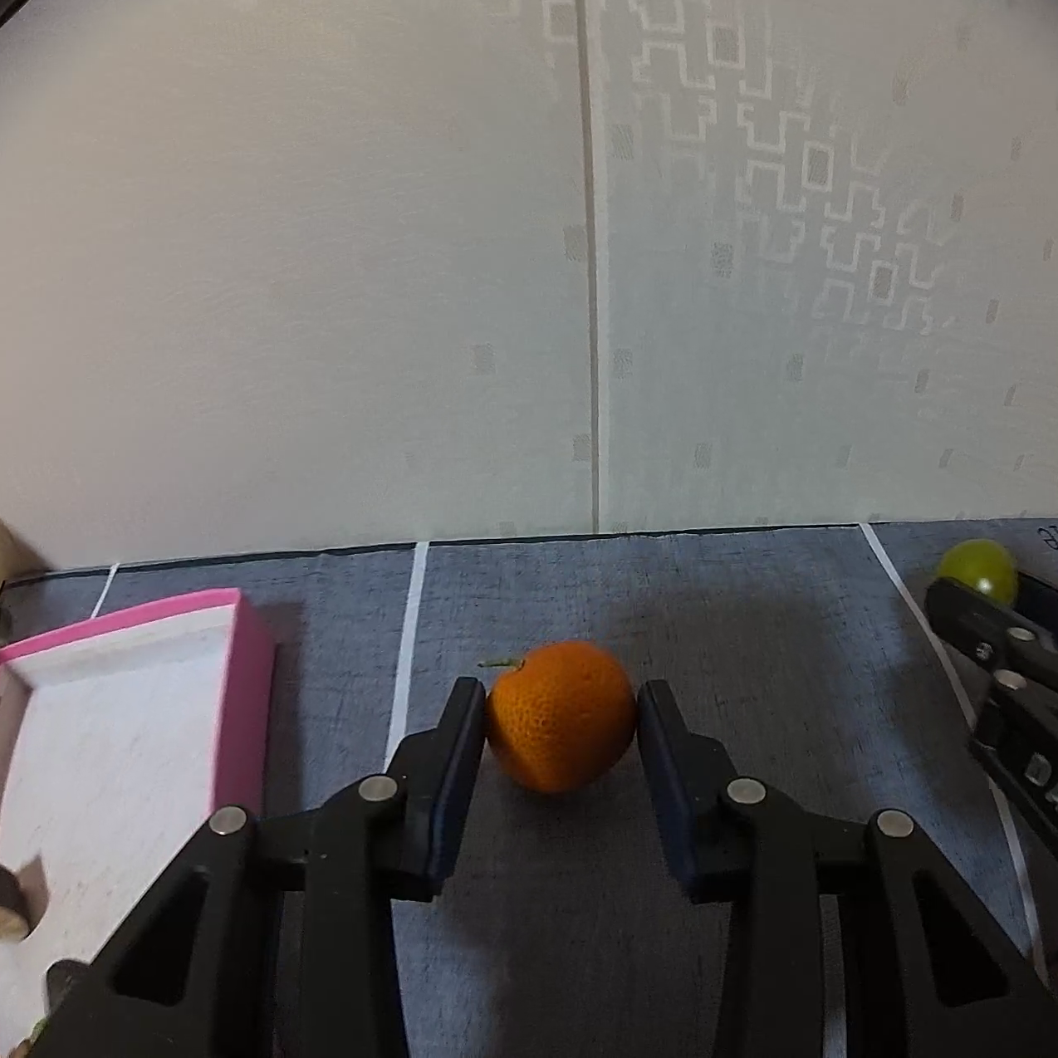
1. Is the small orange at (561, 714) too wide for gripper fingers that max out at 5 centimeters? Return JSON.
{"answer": false}
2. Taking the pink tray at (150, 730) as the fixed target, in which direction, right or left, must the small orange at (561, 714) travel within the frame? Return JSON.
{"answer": "left"}
